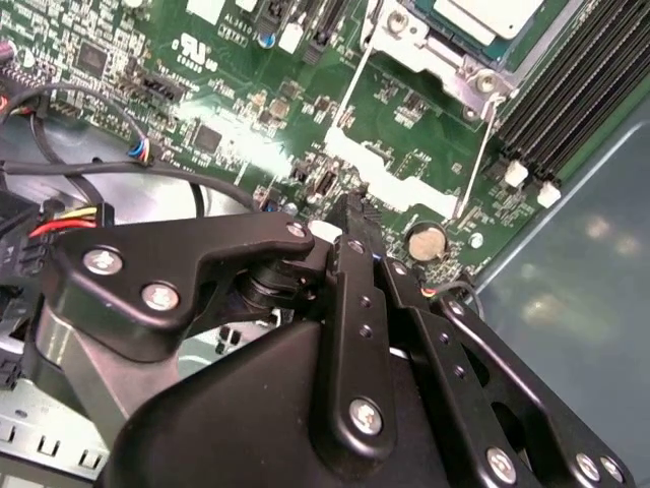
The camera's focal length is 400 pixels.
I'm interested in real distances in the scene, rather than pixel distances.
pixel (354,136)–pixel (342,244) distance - 8.3 cm.
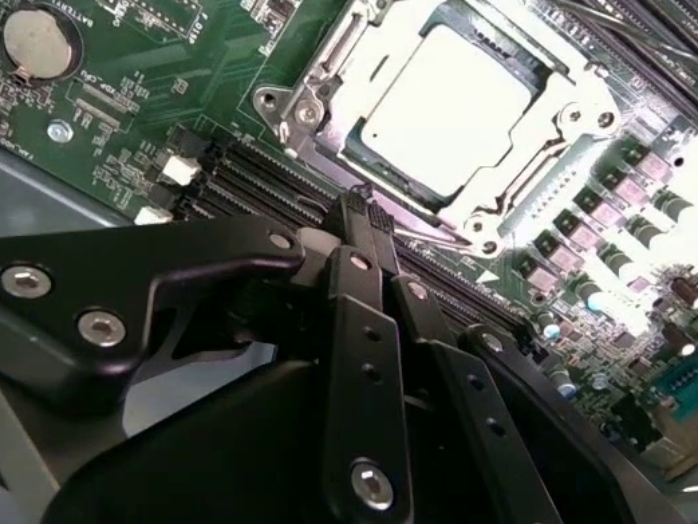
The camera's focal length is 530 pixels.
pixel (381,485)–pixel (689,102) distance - 16.7 cm.
